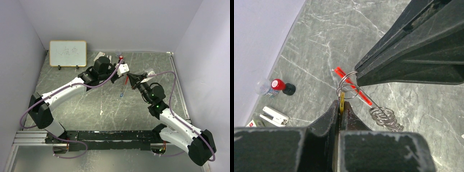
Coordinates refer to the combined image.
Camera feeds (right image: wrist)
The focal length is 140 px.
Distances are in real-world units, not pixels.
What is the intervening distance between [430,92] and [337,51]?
0.309 meters

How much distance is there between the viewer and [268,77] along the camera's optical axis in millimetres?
555

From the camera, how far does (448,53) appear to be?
89 mm

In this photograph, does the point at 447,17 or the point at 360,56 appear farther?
the point at 360,56

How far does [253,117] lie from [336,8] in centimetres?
51.9

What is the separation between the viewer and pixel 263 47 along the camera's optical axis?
531 mm

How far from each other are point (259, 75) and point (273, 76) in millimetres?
54

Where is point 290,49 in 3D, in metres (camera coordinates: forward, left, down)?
(0.558, 0.233, -0.148)

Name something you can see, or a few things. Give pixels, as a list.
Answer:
- keyring (349, 82)
- silvery beaded chain (385, 116)
- gold key (341, 97)

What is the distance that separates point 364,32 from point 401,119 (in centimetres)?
30.2

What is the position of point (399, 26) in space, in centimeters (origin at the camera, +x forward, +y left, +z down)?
(8.6, -3.1, -3.7)

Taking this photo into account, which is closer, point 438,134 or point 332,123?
point 332,123

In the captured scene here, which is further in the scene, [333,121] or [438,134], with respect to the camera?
[438,134]

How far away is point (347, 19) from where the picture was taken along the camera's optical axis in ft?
1.691

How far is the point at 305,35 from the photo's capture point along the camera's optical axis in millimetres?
556

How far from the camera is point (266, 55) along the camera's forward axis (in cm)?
55.1

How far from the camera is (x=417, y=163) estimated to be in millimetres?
30

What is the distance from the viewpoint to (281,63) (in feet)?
1.803
